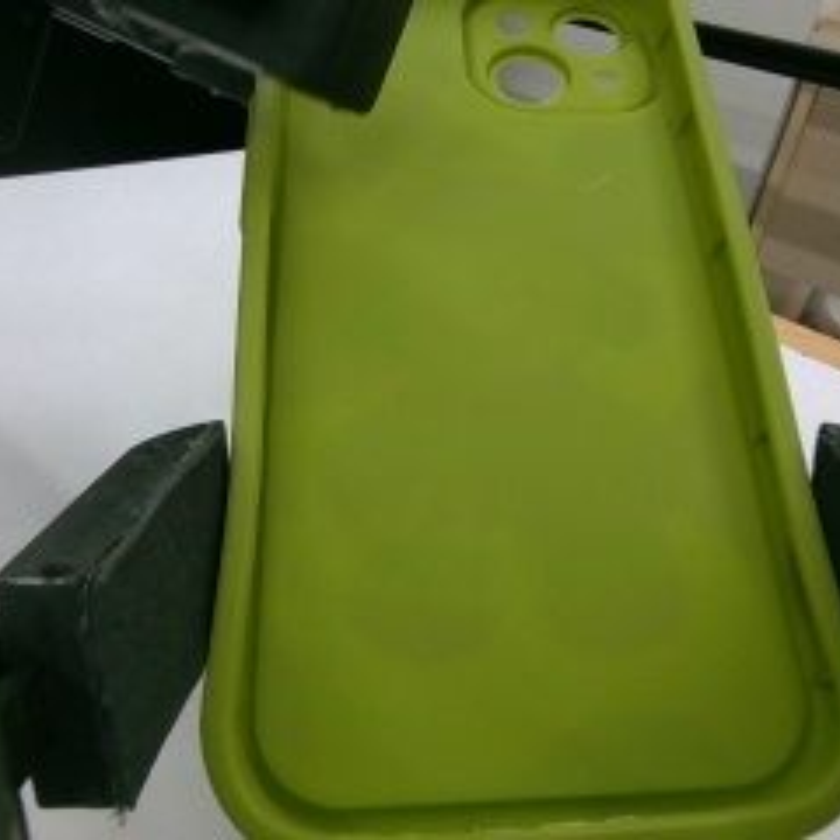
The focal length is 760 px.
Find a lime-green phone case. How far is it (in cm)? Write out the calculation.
Location: (537, 652)
Endpoints: (236, 418), (789, 418)
Span in the image = 789 − 236 = 553 px
True span ≈ 6.8 cm
Distance from the camera = focal length × true span ÷ span in the image = 760 × 6.8 ÷ 553 = 9.3 cm
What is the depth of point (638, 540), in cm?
9.4
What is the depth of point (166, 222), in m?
0.426
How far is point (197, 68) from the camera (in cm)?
15.7
